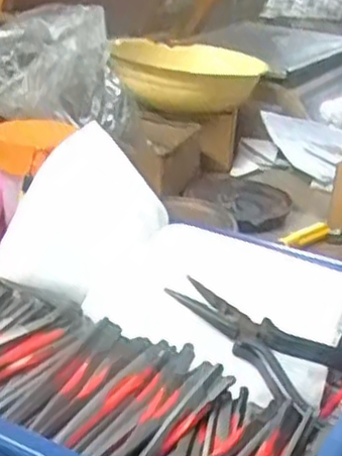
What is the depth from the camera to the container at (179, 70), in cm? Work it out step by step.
Edges: (109, 54), (268, 68)
Physical size parallel to the image plane: about 19.4 cm
Size in pixels = sqrt((268 - 109)^2 + (68 - 54)^2) = 160 px
Focal length: about 730 px
Depth = focal length * physical size / size in pixels = 730 * 19.4 / 160 = 88.5 cm
